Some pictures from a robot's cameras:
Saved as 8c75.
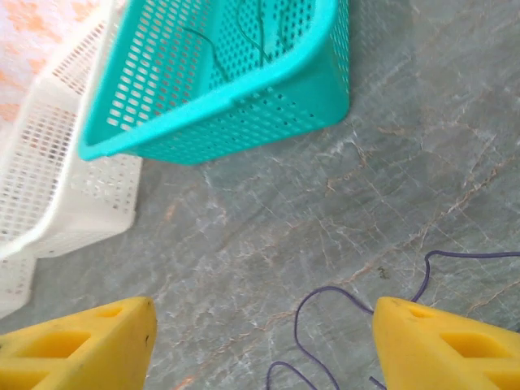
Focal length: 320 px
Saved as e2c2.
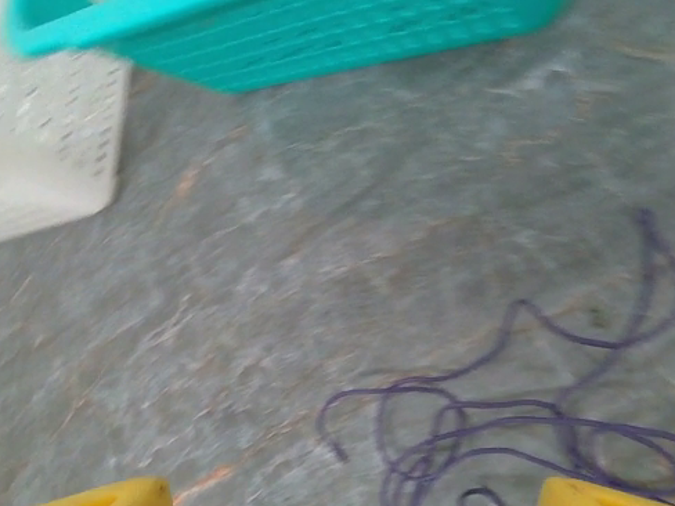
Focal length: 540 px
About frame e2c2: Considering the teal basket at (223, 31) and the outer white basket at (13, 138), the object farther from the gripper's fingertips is the outer white basket.
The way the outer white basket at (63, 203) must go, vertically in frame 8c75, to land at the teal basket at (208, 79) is up.
